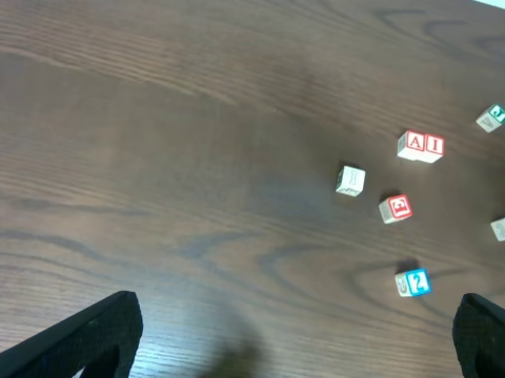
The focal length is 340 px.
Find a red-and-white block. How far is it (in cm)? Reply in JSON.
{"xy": [420, 146], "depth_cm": 49.8}
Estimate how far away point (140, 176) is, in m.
0.443
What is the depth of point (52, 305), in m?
0.382
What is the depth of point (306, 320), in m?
0.424
